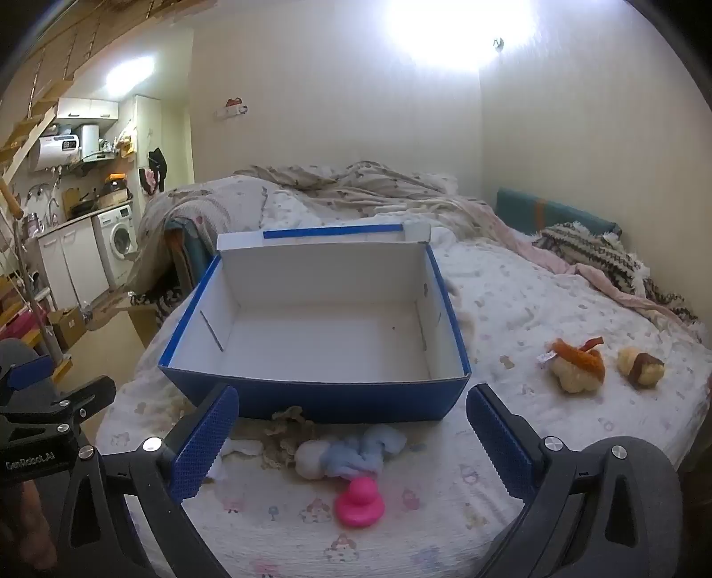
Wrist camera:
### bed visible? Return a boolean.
True

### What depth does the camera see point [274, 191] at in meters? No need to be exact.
1.26 m

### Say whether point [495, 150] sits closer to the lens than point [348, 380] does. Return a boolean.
False

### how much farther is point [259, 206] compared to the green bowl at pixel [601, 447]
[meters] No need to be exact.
I can't tell, because I don't see any green bowl.

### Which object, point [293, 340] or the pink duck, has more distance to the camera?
Point [293, 340]

